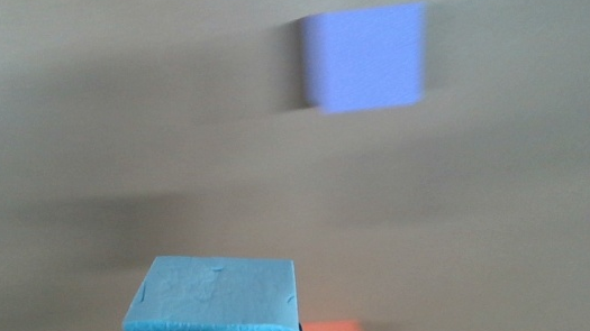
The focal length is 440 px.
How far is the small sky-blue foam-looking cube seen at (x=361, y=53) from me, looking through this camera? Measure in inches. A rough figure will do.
10 inches

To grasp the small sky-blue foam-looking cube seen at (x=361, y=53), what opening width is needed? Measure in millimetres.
59 millimetres

